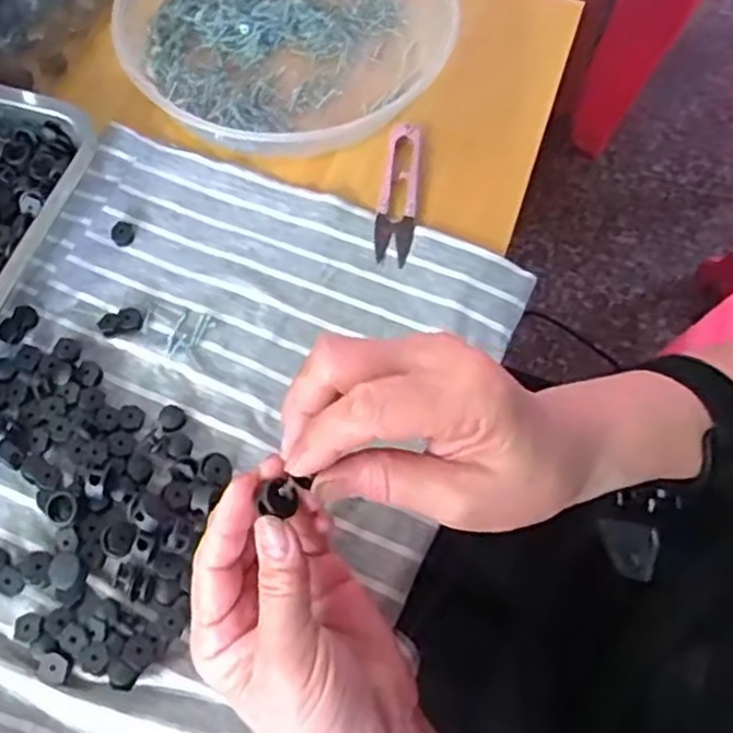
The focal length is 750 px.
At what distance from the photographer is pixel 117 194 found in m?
0.450

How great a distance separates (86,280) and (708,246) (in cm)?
98.3

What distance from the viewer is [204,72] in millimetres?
489

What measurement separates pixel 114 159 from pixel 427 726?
0.359 m

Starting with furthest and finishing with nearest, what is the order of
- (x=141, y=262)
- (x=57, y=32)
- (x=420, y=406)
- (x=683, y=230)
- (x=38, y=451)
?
(x=683, y=230)
(x=57, y=32)
(x=141, y=262)
(x=38, y=451)
(x=420, y=406)

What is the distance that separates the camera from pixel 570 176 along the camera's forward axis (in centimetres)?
120.8

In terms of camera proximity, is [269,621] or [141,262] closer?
[269,621]

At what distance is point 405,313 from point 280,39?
0.224m

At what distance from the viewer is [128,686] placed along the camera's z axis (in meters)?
0.340

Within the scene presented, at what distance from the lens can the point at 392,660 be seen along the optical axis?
1.113ft

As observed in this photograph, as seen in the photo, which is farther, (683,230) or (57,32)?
(683,230)

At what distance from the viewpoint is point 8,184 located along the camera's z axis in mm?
432

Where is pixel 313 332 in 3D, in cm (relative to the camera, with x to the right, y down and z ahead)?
(-3.4, -2.1, 43.0)

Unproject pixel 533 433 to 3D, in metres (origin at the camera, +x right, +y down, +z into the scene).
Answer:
(0.058, 0.024, 0.301)

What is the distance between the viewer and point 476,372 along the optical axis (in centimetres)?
29.6

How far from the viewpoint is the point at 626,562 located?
393mm

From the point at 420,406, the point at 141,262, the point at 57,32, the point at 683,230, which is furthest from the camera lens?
the point at 683,230

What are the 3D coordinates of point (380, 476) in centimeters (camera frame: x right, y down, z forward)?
(0.2, 4.2, 30.4)

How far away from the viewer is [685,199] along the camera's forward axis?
1.179 m

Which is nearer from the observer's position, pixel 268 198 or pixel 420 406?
pixel 420 406

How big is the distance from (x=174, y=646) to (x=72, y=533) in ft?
0.241

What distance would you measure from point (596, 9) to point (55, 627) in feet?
3.296

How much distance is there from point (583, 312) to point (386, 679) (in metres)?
0.824
